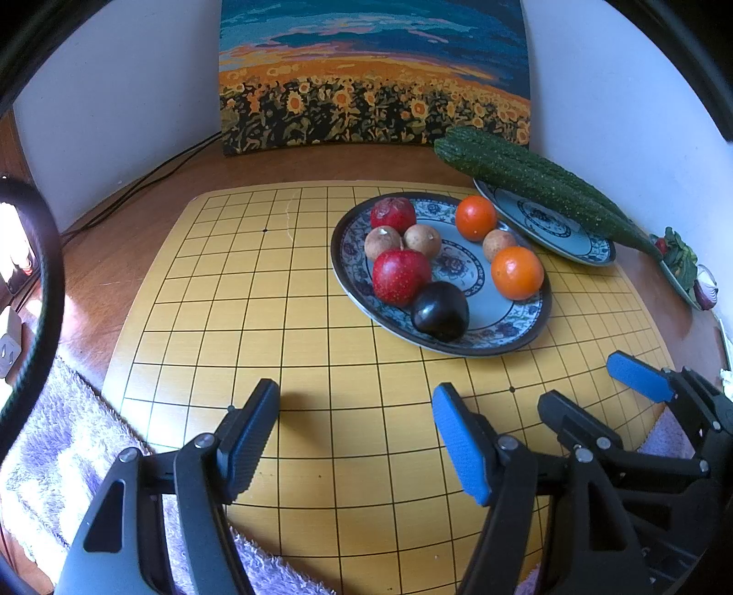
Seen from the camera, the blue patterned plate near (x=522, y=334) lies at a depth of 13.4cm.
From the look of it, the surface at (x=380, y=132) is 32.9cm from the camera.
The distance from the camera to the surface at (x=447, y=327) is 12.1cm.
From the lens, the dark plum near (x=439, y=311) is about 11.9cm away.
